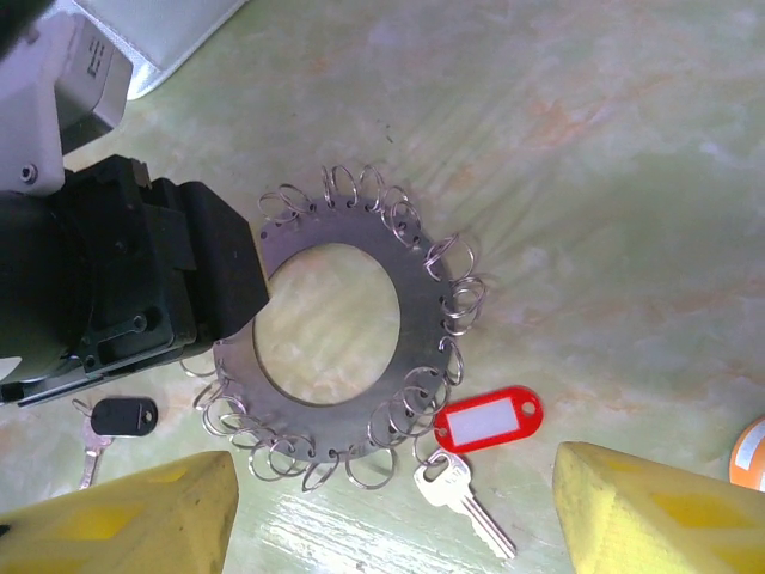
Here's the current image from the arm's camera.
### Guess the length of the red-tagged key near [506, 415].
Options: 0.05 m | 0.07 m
0.05 m

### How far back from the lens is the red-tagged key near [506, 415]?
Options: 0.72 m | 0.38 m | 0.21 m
0.21 m

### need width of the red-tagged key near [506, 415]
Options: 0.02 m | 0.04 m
0.02 m

